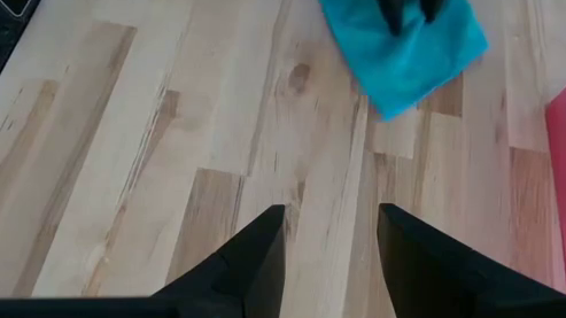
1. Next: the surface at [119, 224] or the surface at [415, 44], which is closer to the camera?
the surface at [119, 224]
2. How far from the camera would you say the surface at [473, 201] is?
30.8 centimeters
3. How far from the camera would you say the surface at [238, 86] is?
33.1 centimeters
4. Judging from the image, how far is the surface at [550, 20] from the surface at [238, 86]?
34.1 centimeters
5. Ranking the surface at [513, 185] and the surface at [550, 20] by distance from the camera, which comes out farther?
the surface at [550, 20]
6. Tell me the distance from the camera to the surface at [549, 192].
31.5 centimeters
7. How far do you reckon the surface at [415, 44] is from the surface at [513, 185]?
15.7 centimeters
